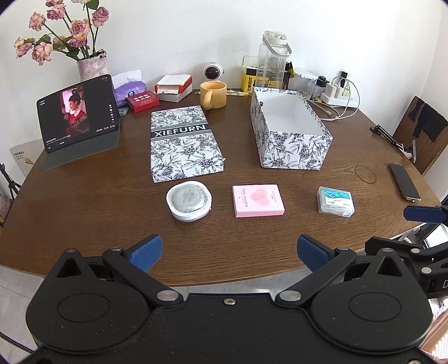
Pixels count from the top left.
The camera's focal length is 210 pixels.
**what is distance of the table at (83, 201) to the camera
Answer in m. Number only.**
0.384

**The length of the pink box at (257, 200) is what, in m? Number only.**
0.094

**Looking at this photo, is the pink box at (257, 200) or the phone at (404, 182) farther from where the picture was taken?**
phone

